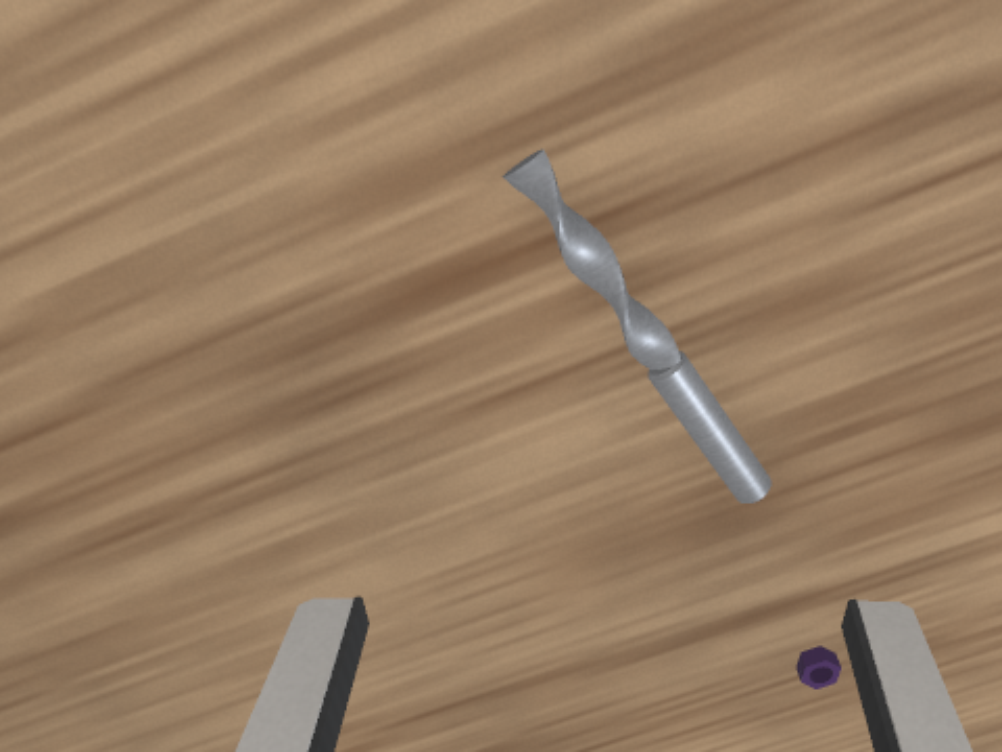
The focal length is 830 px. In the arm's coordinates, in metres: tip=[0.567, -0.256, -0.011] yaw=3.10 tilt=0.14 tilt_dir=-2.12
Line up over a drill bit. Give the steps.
Drill bit: pixel (646, 335)
Where the gripper would land: (583, 359)
Error right in the image ≈ 0.012 m
Error up in the image ≈ 0.008 m
Image right, in the arm's axes = (cos(yaw), sin(yaw)) = (cos(3.10), sin(3.10)) = (-0.999, 0.042)
Image up, in the arm's axes = (-sin(yaw), cos(yaw)) = (-0.042, -0.999)
Move = error right × image right + error up × image up = 0.012 × (-0.999, 0.042) + 0.008 × (-0.042, -0.999) = (-0.012, -0.007) m
Target = tip + move = (0.567, -0.256) + (-0.012, -0.007) = (0.555, -0.263) m
Distance to move = √((-0.012)² + (-0.007)²) = 0.014 m
Lined up before the move (within 0.02 m)? 0.014 < 0.02, so yes
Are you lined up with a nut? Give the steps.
Nut: pixel (819, 667)
Where the gripper would land: (583, 359)
Error right in the image ≈ 0.060 m
Error up in the image ≈ -0.089 m
Image right, in the arm's axes = (cos(yaw), sin(yaw)) = (cos(3.10), sin(3.10)) = (-0.999, 0.042)
Image up, in the arm's axes = (-sin(yaw), cos(yaw)) = (-0.042, -0.999)
Move = error right × image right + error up × image up = 0.060 × (-0.999, 0.042) + (-0.089) × (-0.042, -0.999) = (-0.056, 0.091) m
Target = tip + move = (0.567, -0.256) + (-0.056, 0.091) = (0.511, -0.165) m
Distance to move = √((-0.056)² + 0.091²) = 0.107 m
Lined up (within 0.02 m)? 0.107 ≥ 0.02, so no
